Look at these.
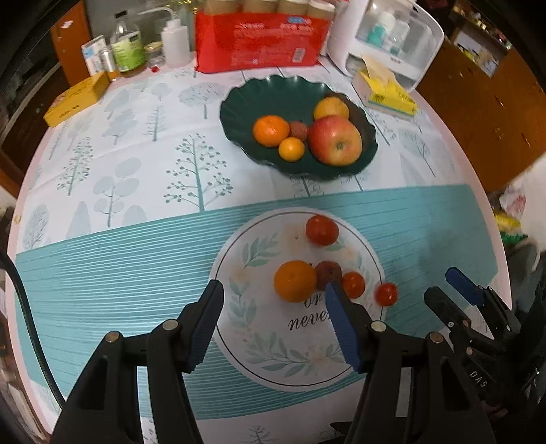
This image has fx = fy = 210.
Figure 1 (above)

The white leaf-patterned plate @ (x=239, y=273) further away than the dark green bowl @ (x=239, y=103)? No
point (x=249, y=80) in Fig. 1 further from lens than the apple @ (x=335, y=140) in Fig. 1 Yes
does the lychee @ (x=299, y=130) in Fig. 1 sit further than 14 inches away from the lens No
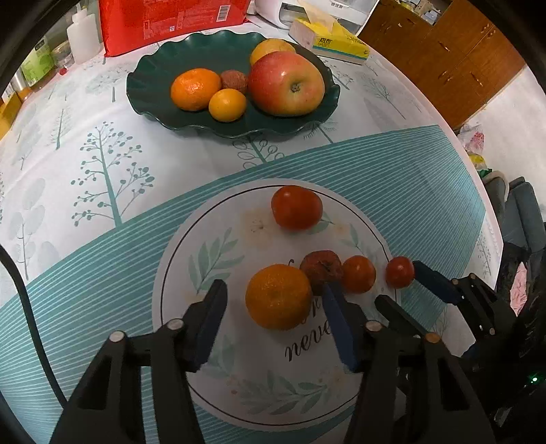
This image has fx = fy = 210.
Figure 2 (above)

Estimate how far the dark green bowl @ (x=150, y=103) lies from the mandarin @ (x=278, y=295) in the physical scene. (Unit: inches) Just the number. 7.5
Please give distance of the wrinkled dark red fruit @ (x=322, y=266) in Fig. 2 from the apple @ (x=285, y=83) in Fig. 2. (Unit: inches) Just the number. 5.8
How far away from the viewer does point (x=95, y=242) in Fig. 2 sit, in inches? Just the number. 4.7
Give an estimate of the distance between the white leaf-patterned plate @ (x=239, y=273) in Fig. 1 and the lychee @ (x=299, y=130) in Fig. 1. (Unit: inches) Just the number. 7.6
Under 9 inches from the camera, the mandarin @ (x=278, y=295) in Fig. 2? Yes
